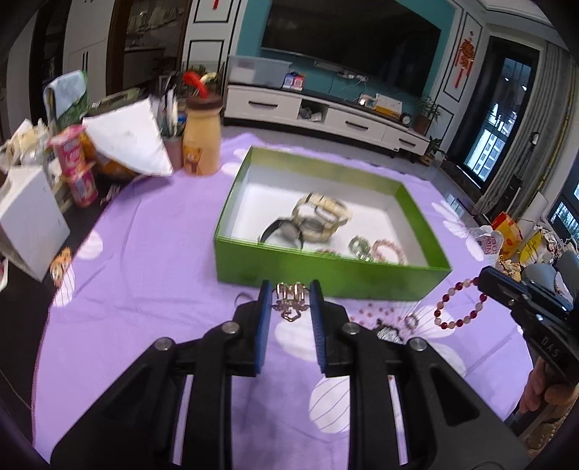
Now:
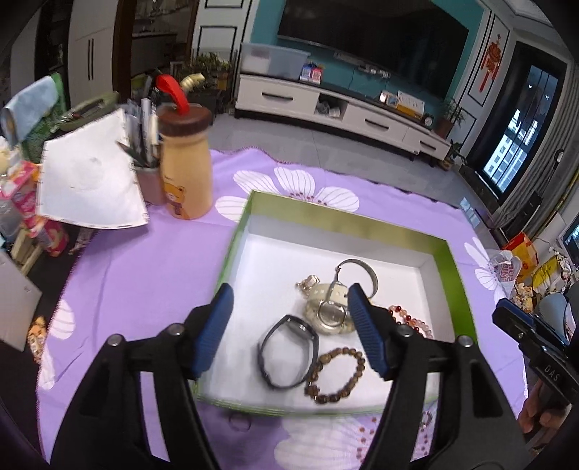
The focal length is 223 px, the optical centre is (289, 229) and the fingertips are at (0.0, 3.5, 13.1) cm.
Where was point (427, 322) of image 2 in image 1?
[397, 244]
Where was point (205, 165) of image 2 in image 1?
[216, 135]
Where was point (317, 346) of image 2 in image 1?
[302, 246]
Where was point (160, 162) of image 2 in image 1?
[182, 133]
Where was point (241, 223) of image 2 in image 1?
[243, 171]
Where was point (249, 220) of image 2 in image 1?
[249, 169]
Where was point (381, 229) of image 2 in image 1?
[348, 173]
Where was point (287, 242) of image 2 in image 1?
[278, 188]
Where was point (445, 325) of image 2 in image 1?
[414, 248]
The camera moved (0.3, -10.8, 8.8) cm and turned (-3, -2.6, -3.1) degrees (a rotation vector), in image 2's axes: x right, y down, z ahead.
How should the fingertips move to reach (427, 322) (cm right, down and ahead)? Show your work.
Match in image 1: (397, 244)
Lens distortion: too large to triangulate
Depth ≈ 24.6 cm
Right of the camera ≈ 19.2 cm
Down from the camera ≈ 13.0 cm
From the fingertips = (right, down, depth) − fingertips = (19.2, 13.0, 24.6) − (0.0, 3.5, 13.1) = (19.2, 9.5, 11.5) cm
Between the fingers? no
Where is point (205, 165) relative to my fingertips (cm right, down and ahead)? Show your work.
Match in image 1: (216, 135)
Lens distortion: too large to triangulate
Depth ≈ 24.9 cm
Right of the camera ≈ -10.2 cm
Down from the camera ≈ -7.8 cm
From the fingertips = (right, down, depth) − fingertips = (-10.2, -7.8, 24.9) − (0.0, 3.5, 13.1) = (-10.2, -11.3, 11.8) cm
Between the fingers? no
